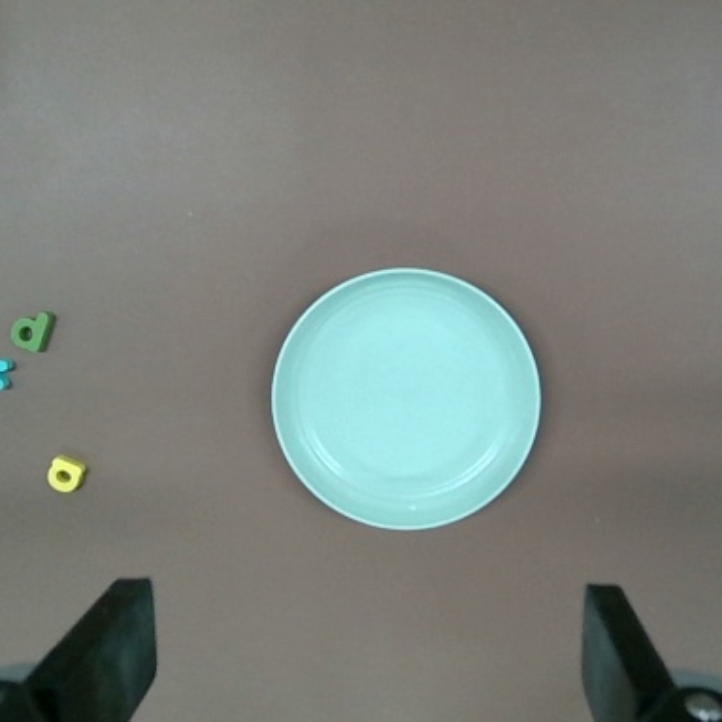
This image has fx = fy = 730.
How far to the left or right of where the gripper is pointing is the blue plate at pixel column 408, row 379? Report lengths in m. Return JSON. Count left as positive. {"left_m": -0.003}
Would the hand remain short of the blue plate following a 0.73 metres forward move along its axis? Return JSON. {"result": false}
